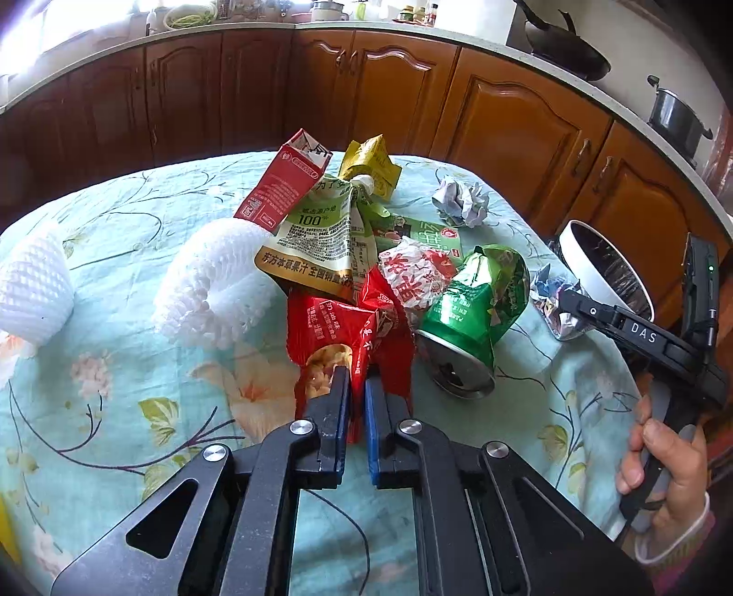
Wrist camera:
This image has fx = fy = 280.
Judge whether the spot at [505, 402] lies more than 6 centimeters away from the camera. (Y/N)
Y

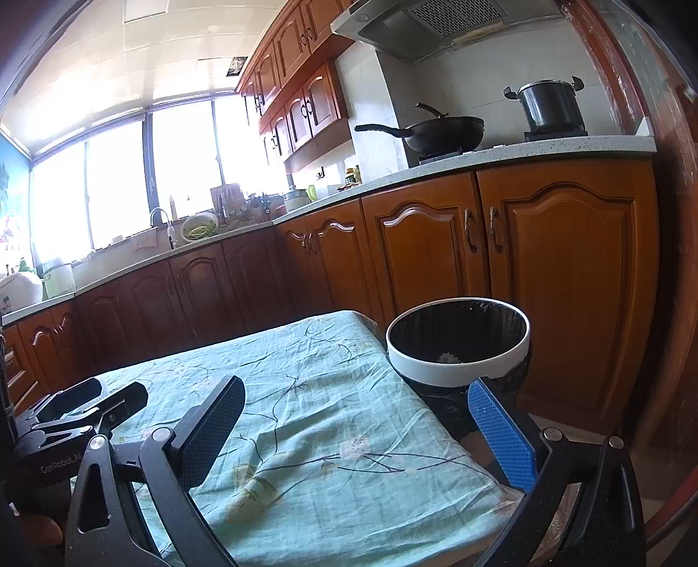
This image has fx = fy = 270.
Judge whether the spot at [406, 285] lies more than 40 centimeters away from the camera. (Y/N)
Y

